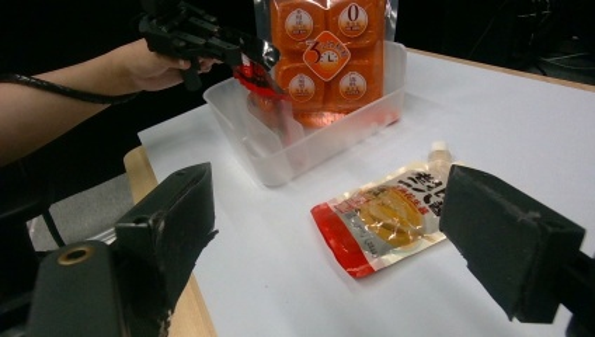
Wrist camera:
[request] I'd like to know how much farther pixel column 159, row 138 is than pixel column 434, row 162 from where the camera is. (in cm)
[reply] Around 19.9 cm, I think.
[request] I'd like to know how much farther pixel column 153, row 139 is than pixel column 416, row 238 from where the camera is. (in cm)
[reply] Around 25.9 cm, I think.
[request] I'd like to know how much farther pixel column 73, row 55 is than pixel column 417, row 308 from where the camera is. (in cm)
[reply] Around 81.0 cm, I think.
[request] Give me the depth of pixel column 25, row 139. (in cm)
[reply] It's about 39.1 cm away.
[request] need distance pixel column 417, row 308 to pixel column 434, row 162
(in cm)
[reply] It's about 15.2 cm.
